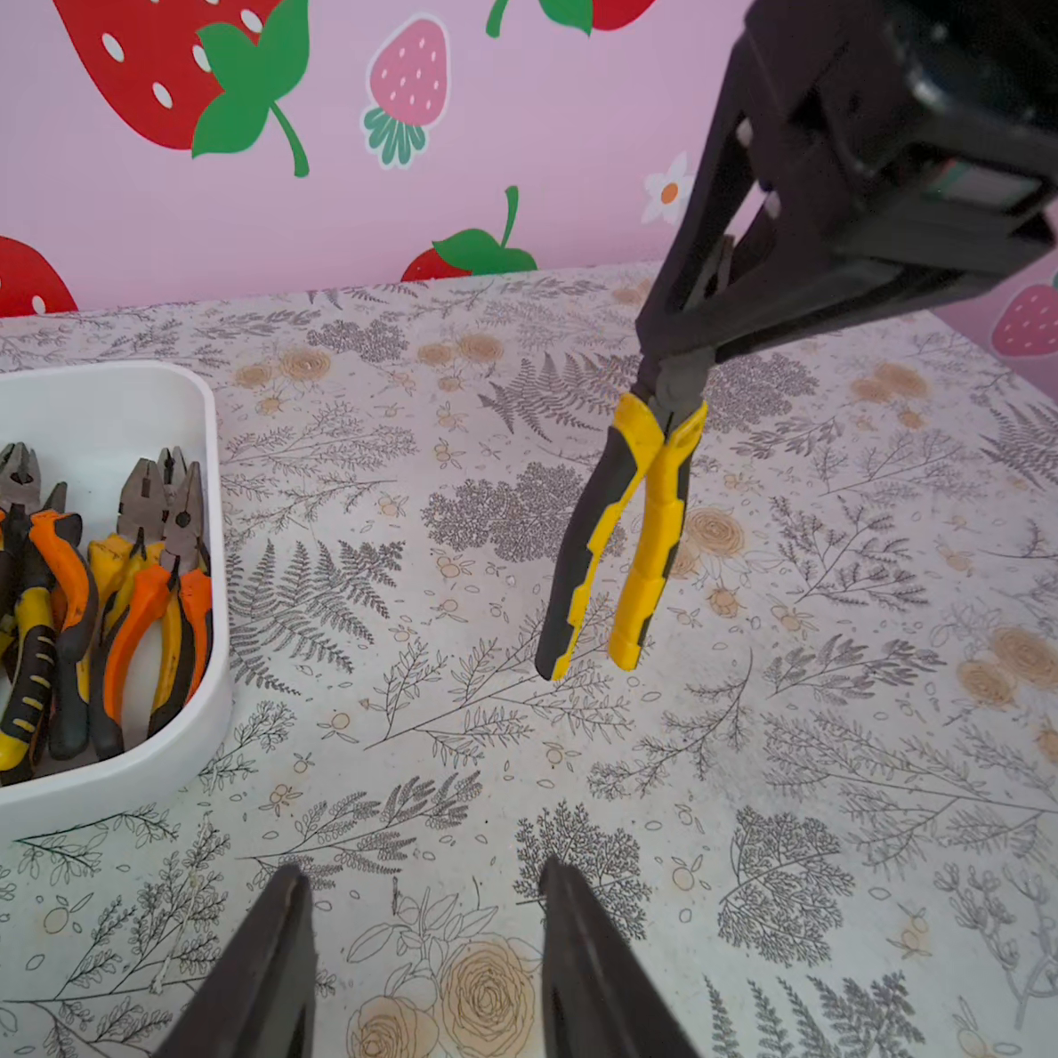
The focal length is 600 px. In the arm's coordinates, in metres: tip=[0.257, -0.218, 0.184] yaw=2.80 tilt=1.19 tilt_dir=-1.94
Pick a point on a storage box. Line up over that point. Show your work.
Storage box: pixel (6, 811)
Where the gripper would land: (415, 1013)
Error right in the image ≈ -0.150 m
Error up in the image ≈ 0.051 m
Image right, in the arm's axes = (cos(yaw), sin(yaw)) = (cos(2.80), sin(2.80)) = (-0.942, 0.335)
Image up, in the arm's axes = (-sin(yaw), cos(yaw)) = (-0.335, -0.942)
Move = error right · image right + error up · image up = -0.150 · (-0.942, 0.335) + 0.051 · (-0.335, -0.942) = (0.124, -0.098) m
Target = tip + move = (0.257, -0.218) + (0.124, -0.098) = (0.381, -0.316) m
Distance to move = √(0.124² + (-0.098)²) = 0.158 m
Already lined up (within 0.02 m)? 0.158 ≥ 0.02, so no
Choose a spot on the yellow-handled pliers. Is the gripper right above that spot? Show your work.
Yellow-handled pliers: pixel (654, 529)
Where the gripper would land: (415, 1013)
Error right in the image ≈ 0.080 m
Error up in the image ≈ 0.122 m
Image right, in the arm's axes = (cos(yaw), sin(yaw)) = (cos(2.80), sin(2.80)) = (-0.942, 0.335)
Image up, in the arm's axes = (-sin(yaw), cos(yaw)) = (-0.335, -0.942)
Move = error right · image right + error up · image up = 0.080 · (-0.942, 0.335) + 0.122 · (-0.335, -0.942) = (-0.116, -0.088) m
Target = tip + move = (0.257, -0.218) + (-0.116, -0.088) = (0.141, -0.306) m
Distance to move = √((-0.116)² + (-0.088)²) = 0.146 m
Lined up (within 0.02 m)? 0.146 ≥ 0.02, so no
